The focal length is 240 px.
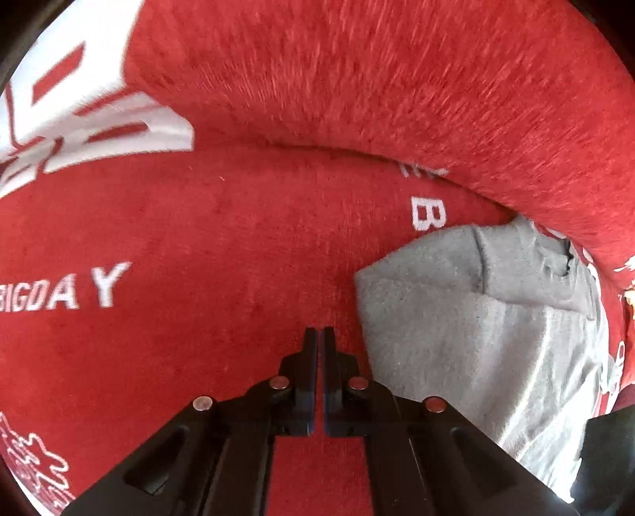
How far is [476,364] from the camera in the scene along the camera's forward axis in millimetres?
117

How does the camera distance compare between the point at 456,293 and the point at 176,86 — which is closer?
the point at 176,86

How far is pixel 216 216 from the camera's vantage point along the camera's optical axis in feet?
0.423

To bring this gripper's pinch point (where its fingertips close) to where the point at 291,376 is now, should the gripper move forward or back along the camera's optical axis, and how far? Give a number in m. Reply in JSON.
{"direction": "back", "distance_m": 0.048}

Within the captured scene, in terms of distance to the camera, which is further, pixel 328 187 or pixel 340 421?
pixel 328 187

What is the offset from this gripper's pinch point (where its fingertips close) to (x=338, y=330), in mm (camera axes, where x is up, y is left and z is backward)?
(2, -11, 0)

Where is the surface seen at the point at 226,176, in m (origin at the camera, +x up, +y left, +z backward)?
(0.061, 0.060, -0.143)

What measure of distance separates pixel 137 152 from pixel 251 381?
189mm

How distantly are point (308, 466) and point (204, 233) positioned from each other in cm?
14.5

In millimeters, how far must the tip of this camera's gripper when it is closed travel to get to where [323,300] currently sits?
19

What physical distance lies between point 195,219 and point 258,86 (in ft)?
0.263

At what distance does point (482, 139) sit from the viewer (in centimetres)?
10.2

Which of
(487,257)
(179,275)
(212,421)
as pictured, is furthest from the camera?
(487,257)

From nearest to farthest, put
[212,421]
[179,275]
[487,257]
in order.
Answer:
[212,421], [179,275], [487,257]

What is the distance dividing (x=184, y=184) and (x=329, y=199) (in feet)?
0.314

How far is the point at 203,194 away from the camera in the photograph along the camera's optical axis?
0.133 m

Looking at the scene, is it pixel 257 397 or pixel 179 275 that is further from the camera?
pixel 179 275

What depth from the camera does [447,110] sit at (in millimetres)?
88

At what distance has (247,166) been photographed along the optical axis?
150 millimetres

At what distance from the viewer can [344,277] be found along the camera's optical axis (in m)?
0.139

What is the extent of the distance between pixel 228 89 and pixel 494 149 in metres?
0.152

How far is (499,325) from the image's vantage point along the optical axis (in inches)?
5.11

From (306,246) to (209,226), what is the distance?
0.187 feet

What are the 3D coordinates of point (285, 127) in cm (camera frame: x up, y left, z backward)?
(9.0, 2.1, -13.6)

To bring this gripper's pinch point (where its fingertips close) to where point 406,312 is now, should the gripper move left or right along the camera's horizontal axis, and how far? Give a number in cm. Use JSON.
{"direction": "right", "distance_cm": 4.6}

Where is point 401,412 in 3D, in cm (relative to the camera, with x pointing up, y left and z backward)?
(-4.7, -2.7, -6.8)

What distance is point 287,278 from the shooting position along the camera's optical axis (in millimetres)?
131
